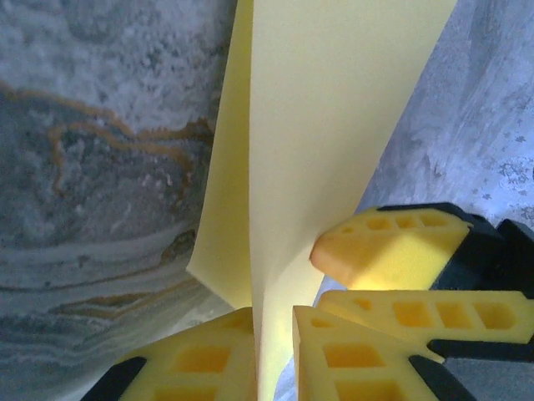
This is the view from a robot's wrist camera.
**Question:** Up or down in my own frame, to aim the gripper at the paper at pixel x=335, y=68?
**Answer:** up

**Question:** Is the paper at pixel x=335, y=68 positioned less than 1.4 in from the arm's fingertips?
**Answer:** no

